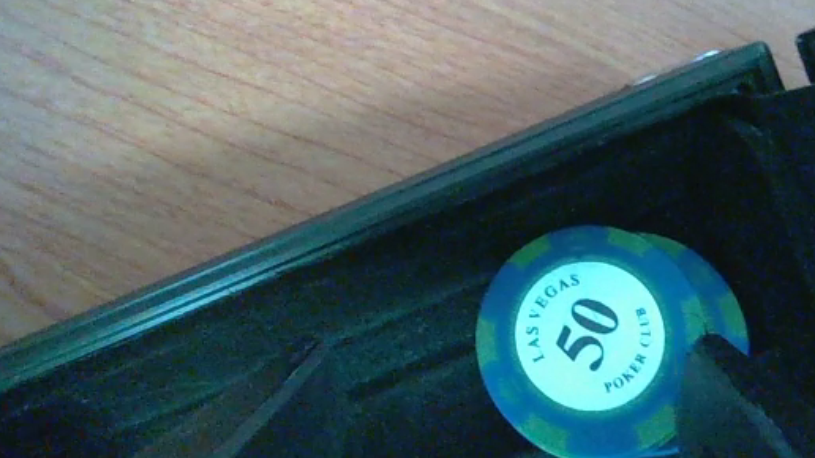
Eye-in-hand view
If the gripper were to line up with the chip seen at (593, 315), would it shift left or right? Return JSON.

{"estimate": "right"}

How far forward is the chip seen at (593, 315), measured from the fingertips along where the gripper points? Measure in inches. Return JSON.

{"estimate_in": 0.5}

